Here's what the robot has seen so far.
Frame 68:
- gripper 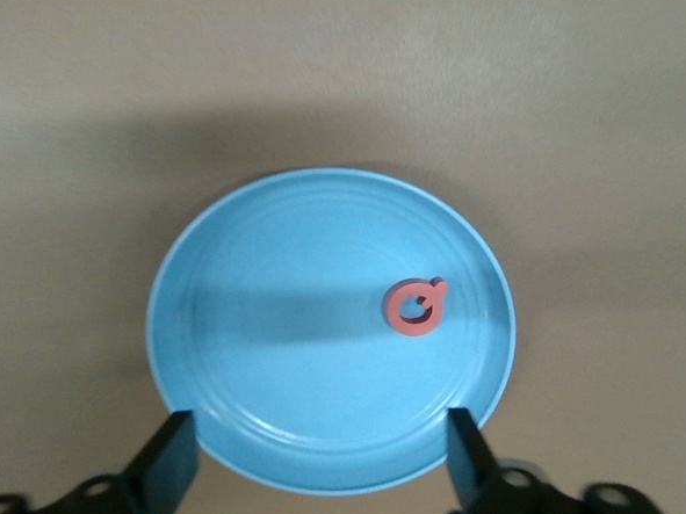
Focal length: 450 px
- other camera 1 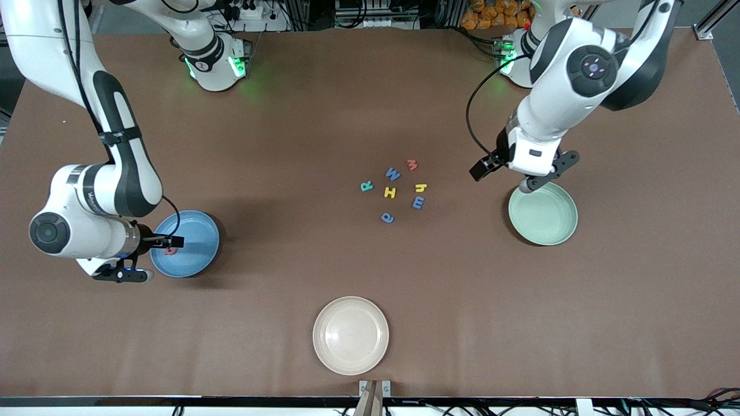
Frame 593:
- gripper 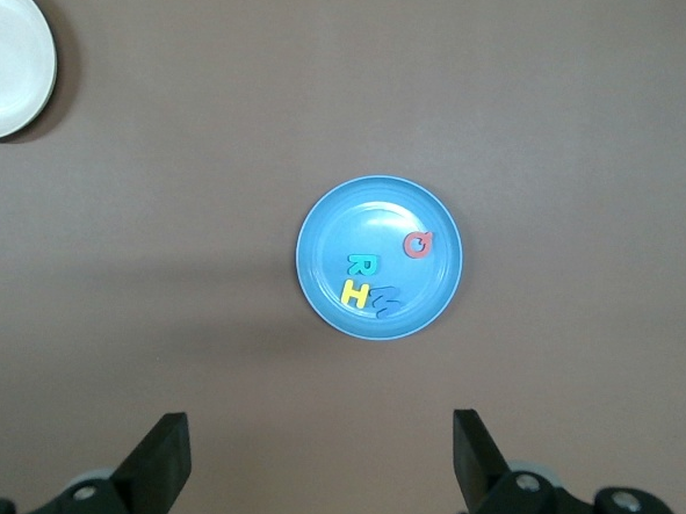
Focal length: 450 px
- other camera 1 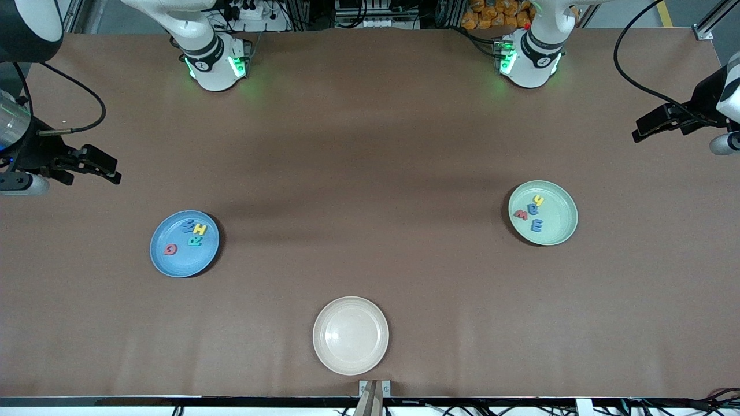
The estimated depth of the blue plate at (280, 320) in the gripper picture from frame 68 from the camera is 0.257 m.
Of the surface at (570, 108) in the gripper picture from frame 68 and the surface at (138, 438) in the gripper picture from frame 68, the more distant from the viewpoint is the surface at (138, 438) in the gripper picture from frame 68.
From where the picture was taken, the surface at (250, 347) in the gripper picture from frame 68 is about 0.262 m away.
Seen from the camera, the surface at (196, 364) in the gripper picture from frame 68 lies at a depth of 0.259 m.
